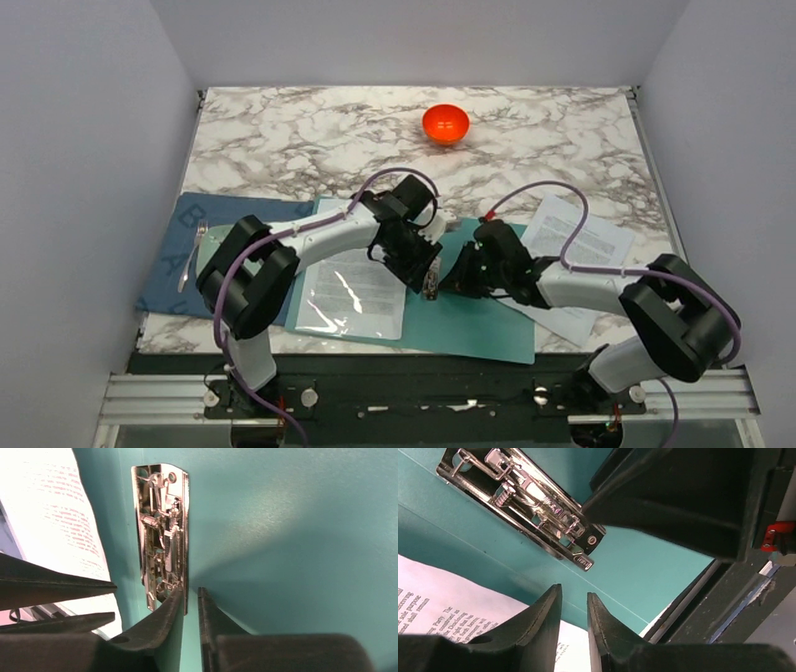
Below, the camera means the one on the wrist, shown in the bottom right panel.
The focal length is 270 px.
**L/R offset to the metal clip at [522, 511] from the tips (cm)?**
left 2.5 cm

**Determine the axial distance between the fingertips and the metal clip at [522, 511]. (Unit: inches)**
1.2 in

